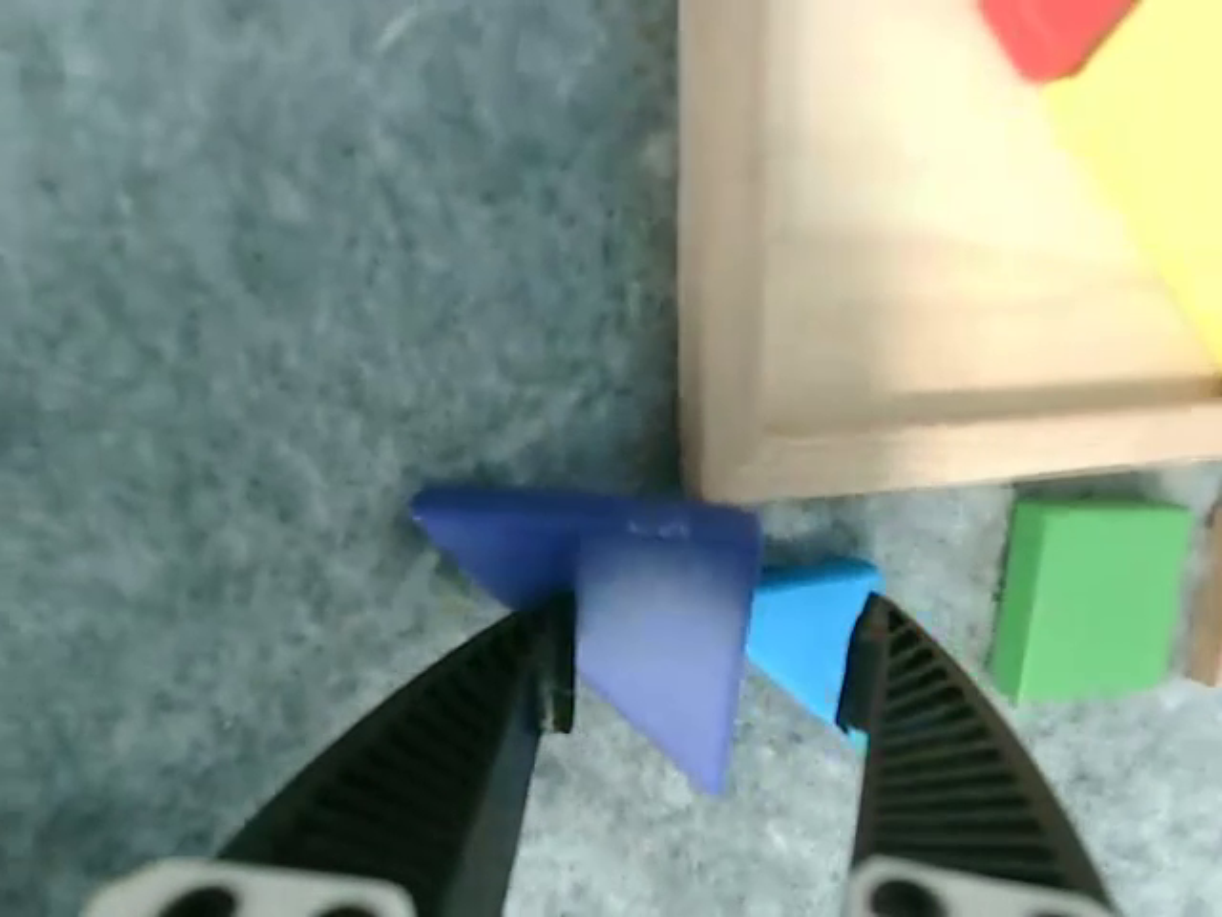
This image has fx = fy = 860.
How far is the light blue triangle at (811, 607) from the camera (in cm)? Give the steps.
Real size ≈ 2.2 cm
Edge pixels: (782, 689), (830, 558)
Apparent size = √((830 - 782)² + (689 - 558)²) = 140 px
Distance from the camera = focal length × real size / apparent size = 860 × 2.2 / 140 = 13.5 cm
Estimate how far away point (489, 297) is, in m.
0.118
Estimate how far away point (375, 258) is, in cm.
11.3
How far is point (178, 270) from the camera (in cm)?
10.5
